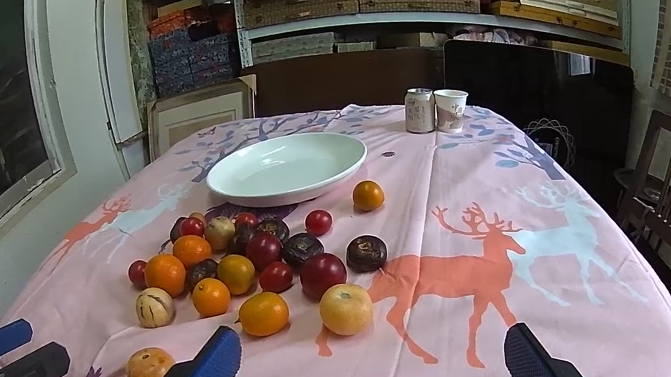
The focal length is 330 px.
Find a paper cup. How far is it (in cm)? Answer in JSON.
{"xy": [449, 111], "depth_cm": 63.0}
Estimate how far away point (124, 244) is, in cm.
37.0
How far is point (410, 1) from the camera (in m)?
1.145
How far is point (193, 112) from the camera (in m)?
1.355
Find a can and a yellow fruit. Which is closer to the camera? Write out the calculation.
Can: pixel (419, 111), depth ≈ 64.3 cm
Yellow fruit: pixel (346, 309), depth ≈ 23.7 cm
Depths: 23.7 < 64.3
Answer: yellow fruit
